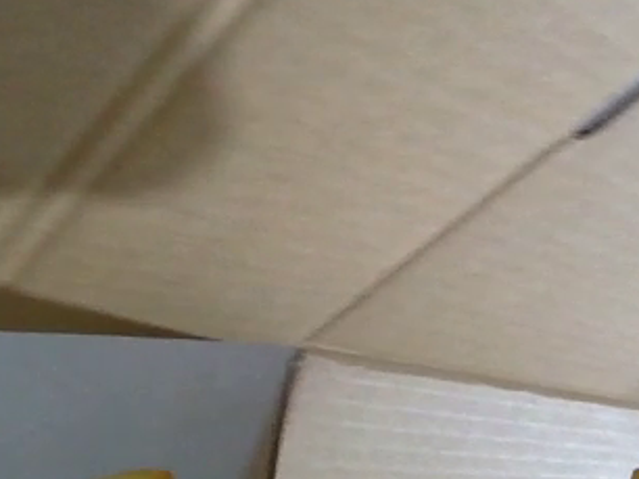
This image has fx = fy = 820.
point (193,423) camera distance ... 18.4 cm.
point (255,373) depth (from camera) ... 19.8 cm.
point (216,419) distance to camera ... 18.7 cm.
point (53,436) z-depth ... 16.6 cm.
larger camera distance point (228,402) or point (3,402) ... Point (228,402).
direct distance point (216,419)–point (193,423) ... 0.6 cm.
